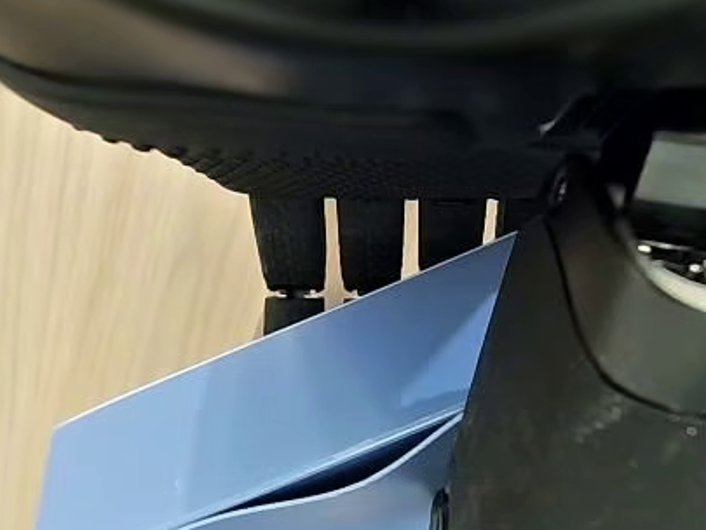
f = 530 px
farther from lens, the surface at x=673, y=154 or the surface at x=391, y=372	surface at x=391, y=372
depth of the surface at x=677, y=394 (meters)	0.060
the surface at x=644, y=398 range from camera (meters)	0.062
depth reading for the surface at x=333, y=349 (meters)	0.120
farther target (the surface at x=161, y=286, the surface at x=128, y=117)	surface at x=161, y=286
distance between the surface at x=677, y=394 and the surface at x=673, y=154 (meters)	0.029
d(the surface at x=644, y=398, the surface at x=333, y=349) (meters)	0.071
